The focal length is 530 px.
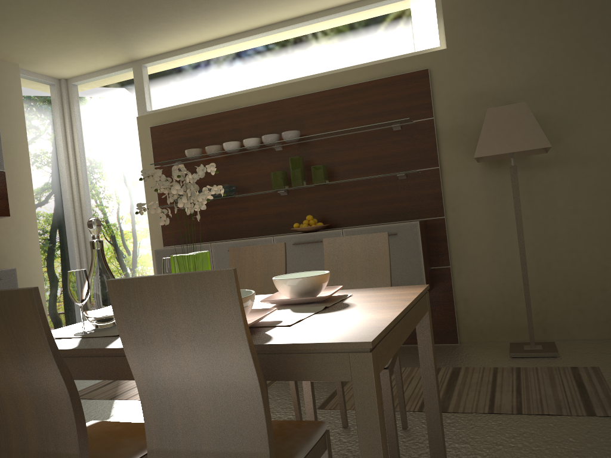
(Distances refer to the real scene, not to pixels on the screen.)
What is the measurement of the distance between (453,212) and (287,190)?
143 centimetres

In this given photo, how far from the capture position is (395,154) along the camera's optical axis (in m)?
4.42

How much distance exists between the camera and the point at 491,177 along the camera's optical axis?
4191 millimetres

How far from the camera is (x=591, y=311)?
13.1ft

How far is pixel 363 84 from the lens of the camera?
4.49 metres

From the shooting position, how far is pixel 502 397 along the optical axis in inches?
118

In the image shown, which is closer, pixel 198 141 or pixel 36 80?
pixel 198 141

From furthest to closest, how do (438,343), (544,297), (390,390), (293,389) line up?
(438,343) → (544,297) → (293,389) → (390,390)

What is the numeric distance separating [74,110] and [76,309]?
2180mm

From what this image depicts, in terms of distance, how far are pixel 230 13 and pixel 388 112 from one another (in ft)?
5.29

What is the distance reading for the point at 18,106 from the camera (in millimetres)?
5162

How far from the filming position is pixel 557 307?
13.3 ft

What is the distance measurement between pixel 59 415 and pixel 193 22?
4002mm

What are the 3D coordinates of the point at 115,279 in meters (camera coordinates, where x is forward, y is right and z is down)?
(1.32, -0.47, 0.13)

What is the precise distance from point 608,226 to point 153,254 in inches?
161

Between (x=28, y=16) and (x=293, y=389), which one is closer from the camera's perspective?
(x=293, y=389)

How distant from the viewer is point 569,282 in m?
4.02

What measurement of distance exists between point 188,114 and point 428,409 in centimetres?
387

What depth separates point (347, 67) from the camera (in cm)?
468

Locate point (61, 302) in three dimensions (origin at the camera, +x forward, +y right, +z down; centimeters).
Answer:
(555, -256, 77)

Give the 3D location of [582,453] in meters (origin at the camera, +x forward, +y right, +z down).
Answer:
(2.26, 1.18, 0.96)

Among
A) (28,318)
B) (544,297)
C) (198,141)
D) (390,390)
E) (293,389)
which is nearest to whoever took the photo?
(28,318)

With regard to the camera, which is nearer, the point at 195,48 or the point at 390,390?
the point at 390,390
